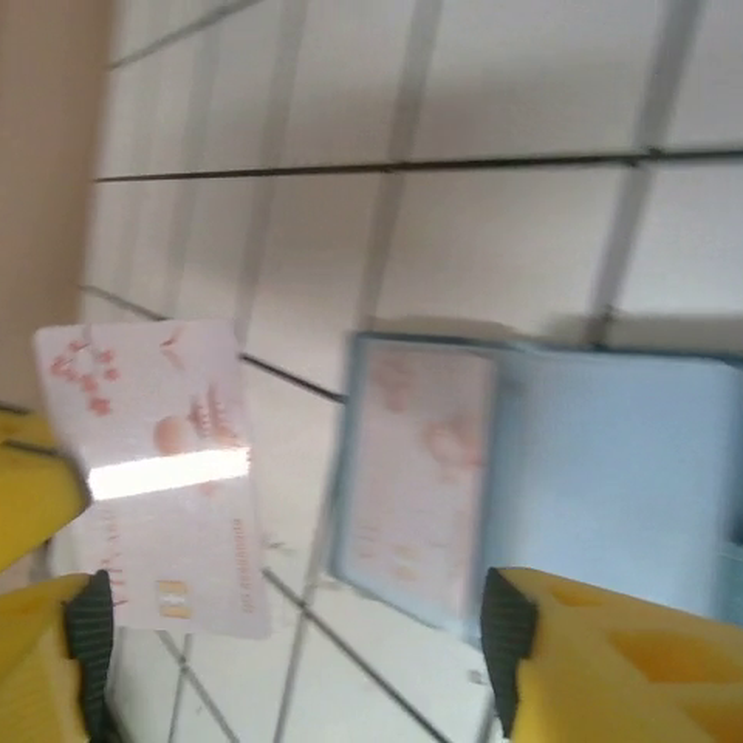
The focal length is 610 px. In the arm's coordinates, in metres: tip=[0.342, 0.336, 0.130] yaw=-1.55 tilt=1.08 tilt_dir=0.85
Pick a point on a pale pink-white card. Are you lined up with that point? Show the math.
Pale pink-white card: at (160, 480)
Spot straight below the gripper: (638, 549)
Offset right in the picture ≈ -0.067 m
Offset up in the picture ≈ 0.019 m
Picture right, in the arm's axes = (cos(yaw), sin(yaw)) = (cos(-1.55), sin(-1.55)) = (0.021, -1.000)
Picture up, in the arm's axes = (-sin(yaw), cos(yaw)) = (1.000, 0.021)
Move = offset right × picture right + offset up × picture up = -0.067 × (0.021, -1.000) + 0.019 × (1.000, 0.021) = (0.018, 0.067) m
Target = tip + move = (0.342, 0.336) + (0.018, 0.067) = (0.360, 0.403) m
Length of the move = √(0.018² + 0.067²) = 0.069 m
Lined up (within 0.02 m)? 0.069 ≥ 0.02, so no
